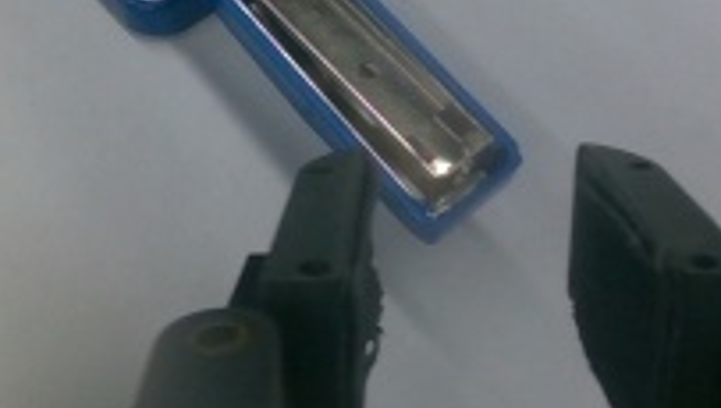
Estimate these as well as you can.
Query: I'm trying to figure out if the point at (449,157) or the point at (94,246) is closer to the camera. Which? Reply in plain English.
Result: The point at (449,157) is nearer.
Query: Camera-to-point at (232,193) range? In inches, please. Reply in plain English.
Result: About 6.8 inches from the camera.
Query: Estimate the distance from the camera to the point at (328,79). In inches, please. Reply in plain English.
Result: Depth: 5.7 inches.
Query: Camera distance of the point at (253,207)? In inches, please. Reply in plain English.
Result: Its depth is about 6.8 inches.
Query: Give me the direct distance from the point at (94,246) to the point at (232,193). In inches, please. Reply in plain English.
Result: The distance is about 1.2 inches.
Query: Depth to the point at (452,278), please. In inches, please. Reply in plain English.
Result: Around 6.6 inches.
Query: So how far away from us is the point at (1,345) in this picture? In inches, please. Reply in plain English.
Result: Its depth is about 6.4 inches.
